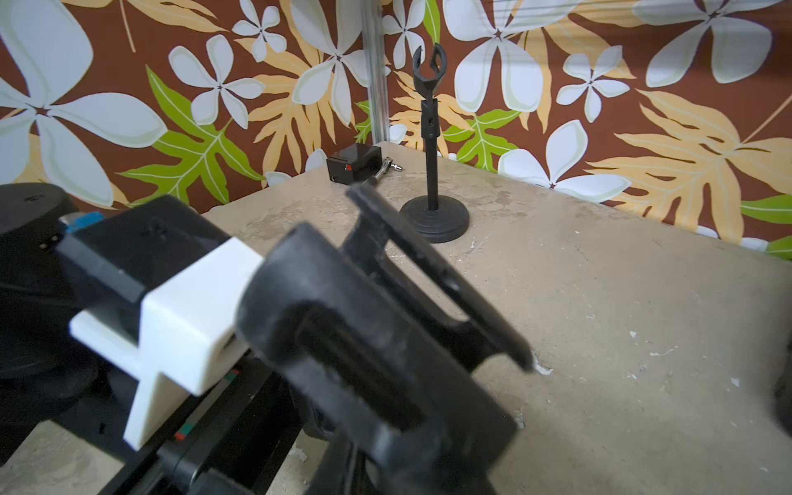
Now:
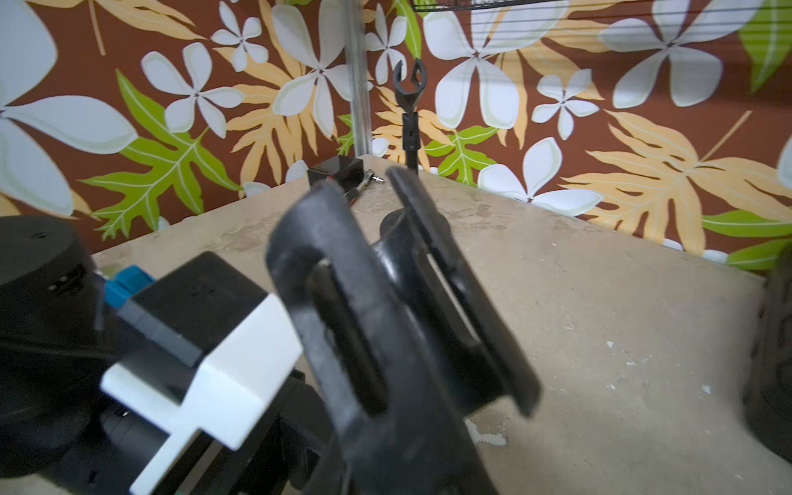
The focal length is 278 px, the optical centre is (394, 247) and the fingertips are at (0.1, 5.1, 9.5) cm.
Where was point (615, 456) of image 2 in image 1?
[634, 443]
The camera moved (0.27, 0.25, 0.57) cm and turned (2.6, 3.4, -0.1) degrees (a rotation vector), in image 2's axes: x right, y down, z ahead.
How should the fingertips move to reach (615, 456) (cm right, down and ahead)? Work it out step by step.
In image 1: (634, 443)
Lens distortion: small
With the camera's turn undone = (634, 443) rotated by (-2.6, -3.4, 0.1) degrees = (613, 453)
Parallax in y = 453 − 456 = -3 px, too small to triangulate
Depth by eye ≈ 20.7 cm
Right of the camera ≈ 16.5 cm
Down from the camera ≈ 14.5 cm
From the fingertips = (right, down, depth) − fingertips = (16.5, 14.5, 20.7) − (0.1, 5.1, 9.5) = (16.4, 9.4, 11.2) cm
Between the fingers? no
